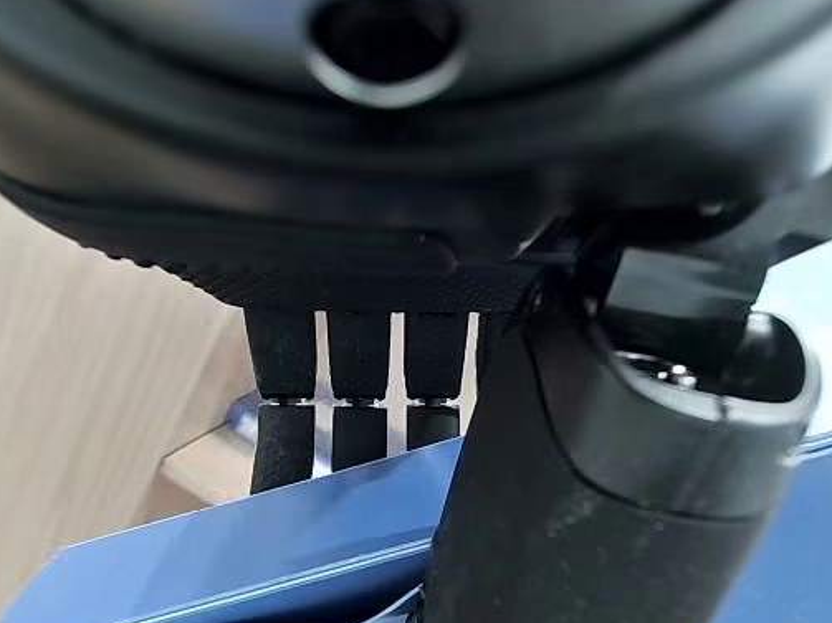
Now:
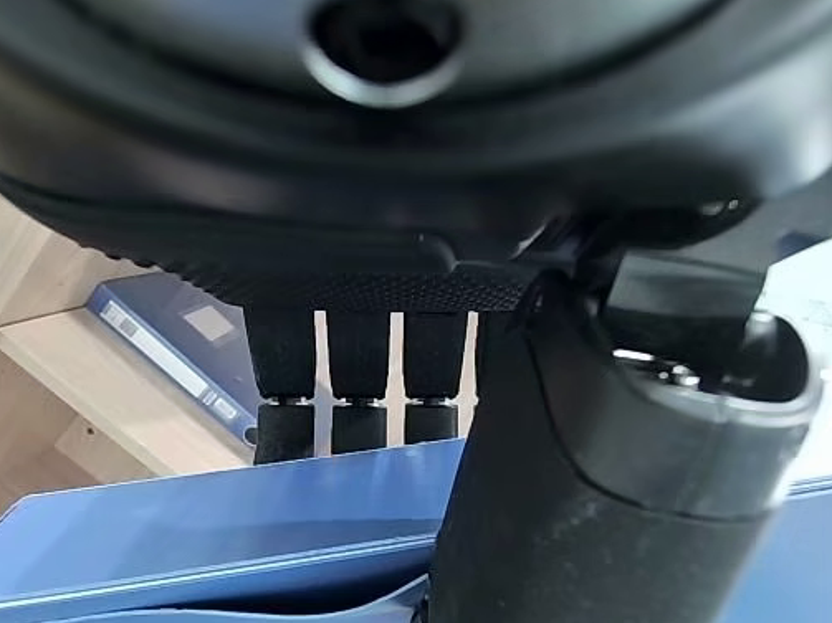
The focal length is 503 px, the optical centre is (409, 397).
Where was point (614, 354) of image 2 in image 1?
on the gripper
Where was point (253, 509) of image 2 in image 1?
hidden
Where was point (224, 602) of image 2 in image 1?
on the gripper
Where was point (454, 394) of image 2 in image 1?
on the gripper
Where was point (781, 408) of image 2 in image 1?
on the gripper
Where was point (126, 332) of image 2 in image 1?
hidden
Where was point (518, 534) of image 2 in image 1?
on the gripper
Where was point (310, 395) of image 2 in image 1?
on the gripper
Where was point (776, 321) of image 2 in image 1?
on the gripper
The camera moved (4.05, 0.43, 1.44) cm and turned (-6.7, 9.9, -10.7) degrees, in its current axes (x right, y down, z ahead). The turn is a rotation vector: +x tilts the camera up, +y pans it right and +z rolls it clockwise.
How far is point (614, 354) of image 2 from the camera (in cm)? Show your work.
In image 1: it moves with the camera, so can't triangulate
Depth ~ 5.7 cm
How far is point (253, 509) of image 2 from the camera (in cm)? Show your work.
In image 1: hidden, so can't triangulate
Depth ~ 11.2 cm
